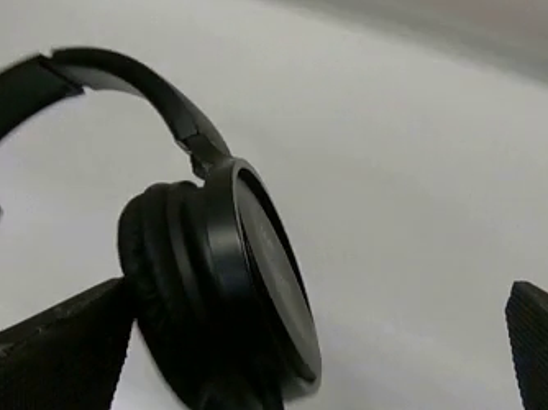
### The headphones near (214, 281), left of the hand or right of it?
Left

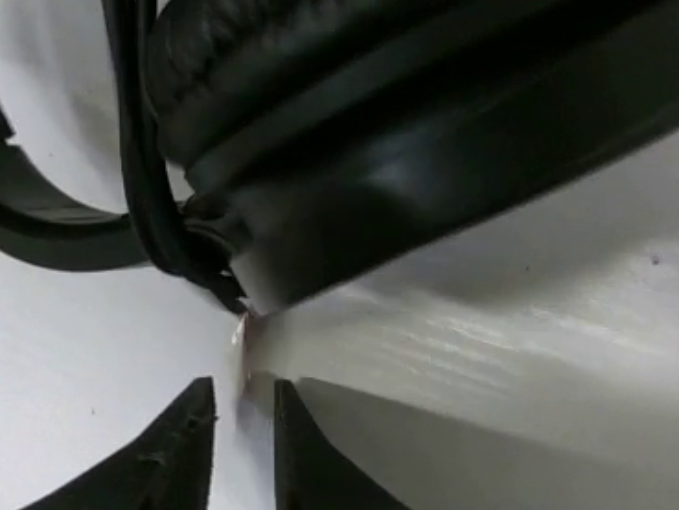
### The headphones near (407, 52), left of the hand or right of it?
Right

